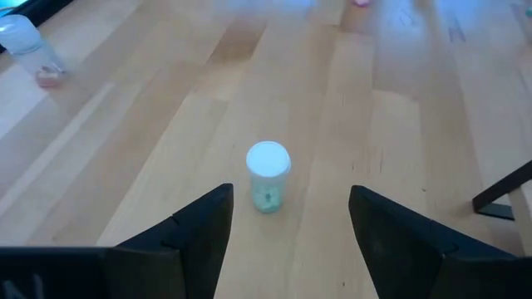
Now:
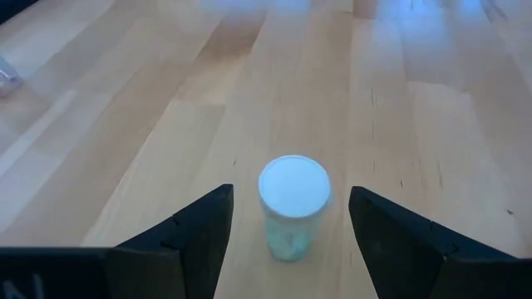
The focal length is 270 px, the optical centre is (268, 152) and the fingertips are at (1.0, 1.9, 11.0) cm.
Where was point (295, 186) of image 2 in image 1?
[268, 161]
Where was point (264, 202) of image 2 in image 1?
[250, 170]
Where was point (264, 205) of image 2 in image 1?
[251, 173]
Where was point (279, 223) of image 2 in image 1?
[261, 185]
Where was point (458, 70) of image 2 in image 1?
[414, 83]
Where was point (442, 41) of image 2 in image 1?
[408, 57]
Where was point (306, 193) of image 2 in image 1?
[274, 165]
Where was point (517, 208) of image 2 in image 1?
[430, 188]
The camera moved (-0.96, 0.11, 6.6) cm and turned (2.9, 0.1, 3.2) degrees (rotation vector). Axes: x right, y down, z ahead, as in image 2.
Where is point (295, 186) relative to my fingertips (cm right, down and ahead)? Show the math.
Match in image 1: (268, 161)
Lens distortion: small
Corrected for the turn = (268, 161) rotated by (-2.9, -0.1, -3.2) degrees = (268, 175)
Shift in x = 268 - 295 = -27 px
Pixels from centre = 268 - 268 = 0 px
Depth = (focal length * move right - pixels from centre * move ahead) / shift = (270 * (-0.96) - 0 * 6.6) / (-27) = (-259.2 - 0) / (-27) = -259.2 / (-27) = 9.6 cm
Right of the camera = (x - centre x) * depth / focal length = (295 - 268) * 9.6 / 270 = 1.0 cm
Down from the camera = (y - centre y) * depth / focal length = (186 - 152) * 9.6 / 270 = 1.2 cm
Offset = (right, down, depth) - fingertips = (1.0, 1.2, 9.6) - (1.0, 1.9, 11.0) = (0.0, -0.7, -1.4) cm
Between the fingers? maybe
